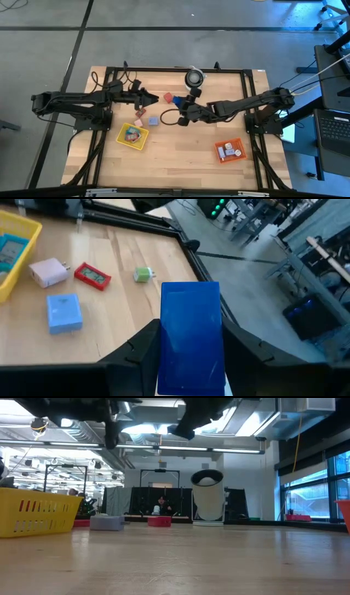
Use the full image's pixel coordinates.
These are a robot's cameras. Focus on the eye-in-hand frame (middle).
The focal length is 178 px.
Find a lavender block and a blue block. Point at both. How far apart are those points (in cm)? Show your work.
Lavender block: at (64, 313), depth: about 27.9 cm
Blue block: at (190, 330), depth: about 9.6 cm
Offset across the image: about 18.2 cm
Depth offset = 27.9 - 9.6 = 18.3 cm
Total distance = sqrt(offset across the image^2 + depth offset^2) = sqrt(18.2^2 + 18.3^2) = 25.8 cm
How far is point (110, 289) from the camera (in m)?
0.37
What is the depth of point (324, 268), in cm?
242.2
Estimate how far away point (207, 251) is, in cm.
254.8
